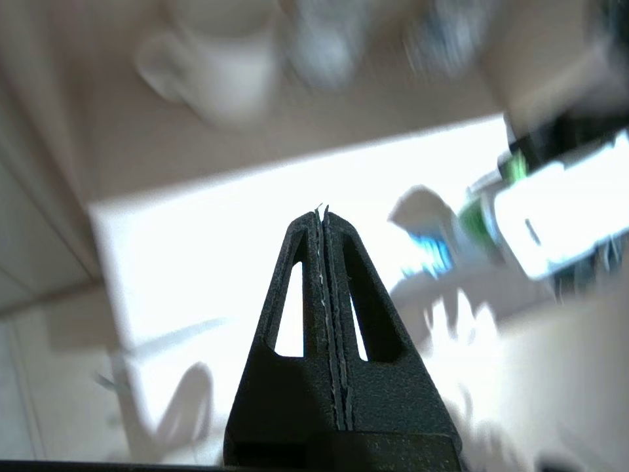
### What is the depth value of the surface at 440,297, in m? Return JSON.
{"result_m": 0.440}

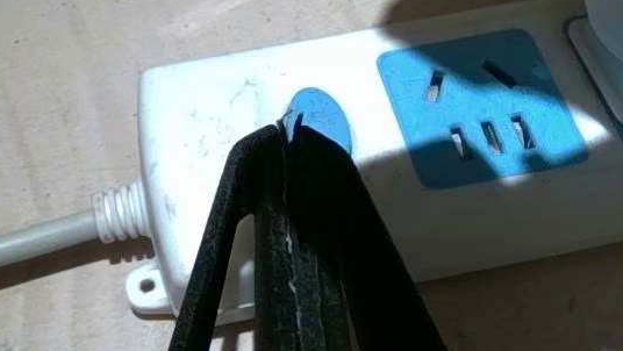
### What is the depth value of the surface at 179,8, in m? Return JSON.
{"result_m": 0.204}

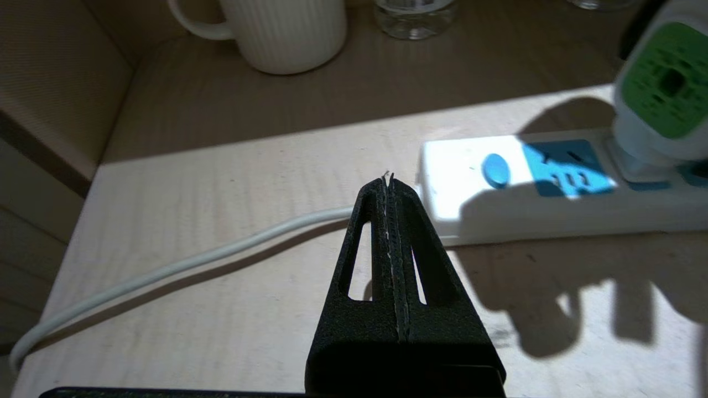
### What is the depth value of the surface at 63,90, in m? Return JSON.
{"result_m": 0.252}

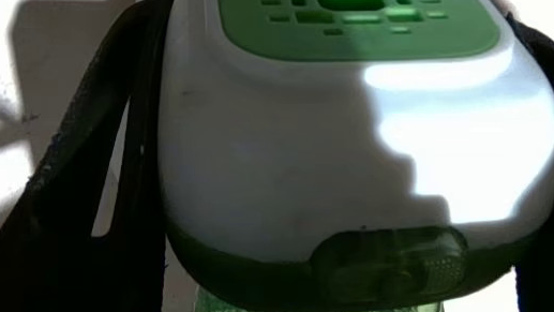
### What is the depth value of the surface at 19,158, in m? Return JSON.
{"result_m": 0.210}

